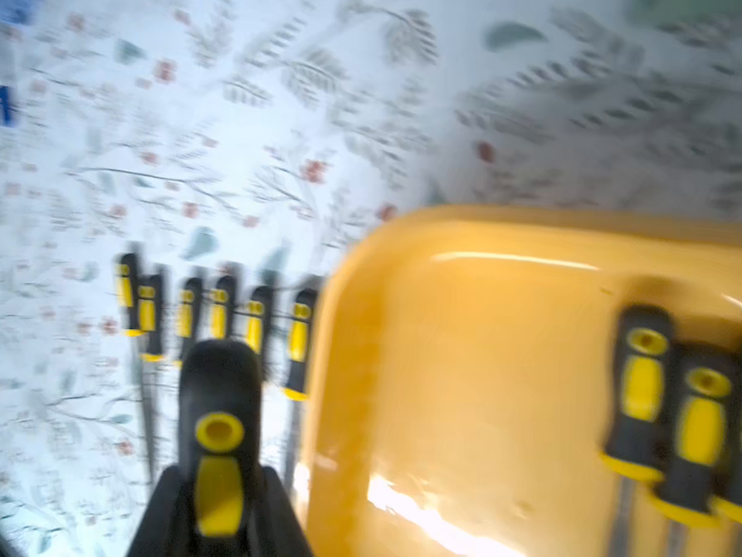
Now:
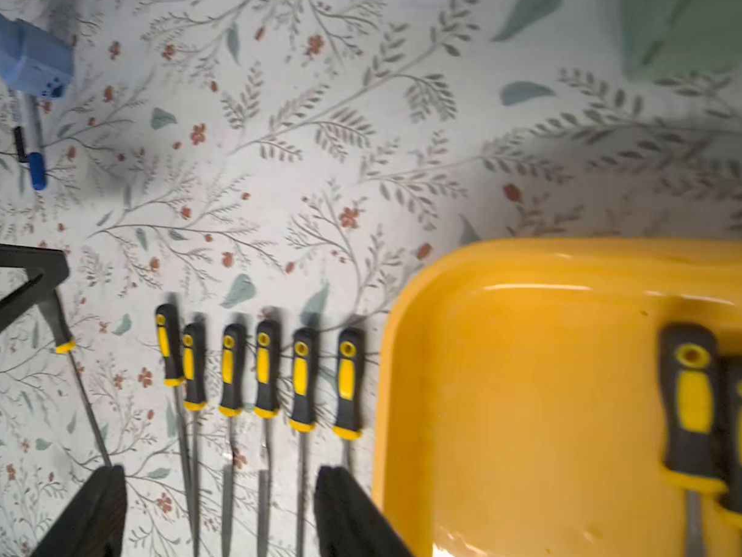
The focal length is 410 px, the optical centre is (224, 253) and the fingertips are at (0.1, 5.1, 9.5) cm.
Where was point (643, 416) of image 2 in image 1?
[588, 397]
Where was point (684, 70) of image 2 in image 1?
[691, 15]
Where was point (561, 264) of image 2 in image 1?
[522, 237]
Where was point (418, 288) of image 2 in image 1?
[364, 255]
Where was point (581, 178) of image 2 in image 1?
[561, 138]
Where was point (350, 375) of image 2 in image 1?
[302, 337]
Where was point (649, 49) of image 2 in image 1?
out of view
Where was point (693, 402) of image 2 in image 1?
[641, 389]
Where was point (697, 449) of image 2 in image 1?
[637, 437]
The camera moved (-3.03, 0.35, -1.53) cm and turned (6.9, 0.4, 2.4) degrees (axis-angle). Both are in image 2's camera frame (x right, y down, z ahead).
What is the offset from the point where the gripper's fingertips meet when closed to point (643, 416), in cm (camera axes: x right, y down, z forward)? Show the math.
Match in image 1: (588, 397)
Lens distortion: small
Corrected for the turn = (588, 397) rotated by (-6.9, -0.4, -2.4) degrees = (608, 438)
Parallax in x = 608 - 643 = -35 px
Pixels from centre = 608 - 224 = 384 px
Depth = (focal length * move right - pixels from centre * move ahead) / parallax = (410 * (-3.03) - 384 * (-1.53)) / (-35) = (-1242.3 - (-587.52)) / (-35) = -654.78 / (-35) = 18.7 cm
Right of the camera ~ 19.2 cm
Down from the camera ~ 6.9 cm
From the fingertips = (right, down, depth) - fingertips = (19.2, 6.9, 18.7) - (0.1, 5.1, 9.5) = (19.1, 1.8, 9.2) cm
If I closed now, would that point be between the fingertips? no
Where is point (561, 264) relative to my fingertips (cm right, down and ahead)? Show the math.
Match in image 1: (522, 237)
Lens distortion: small
Corrected for the turn = (522, 237) rotated by (-6.9, -0.4, -2.4) degrees = (518, 274)
Parallax in x = 518 - 561 = -43 px
Pixels from centre = 518 - 224 = 294 px
Depth = (focal length * move right - pixels from centre * move ahead) / parallax = (410 * (-3.03) - 294 * (-1.53)) / (-43) = (-1242.3 - (-449.82)) / (-43) = -792.48 / (-43) = 18.4 cm
Right of the camera = (x - centre x) * depth / focal length = (561 - 224) * 18.4 / 410 = 15.1 cm
Down from the camera = (y - centre y) * depth / focal length = (264 - 253) * 18.4 / 410 = 0.5 cm
From the fingertips = (right, down, depth) - fingertips = (15.1, 0.5, 18.4) - (0.1, 5.1, 9.5) = (15.0, -4.6, 8.9) cm
If I closed now, would that point be between the fingertips? no
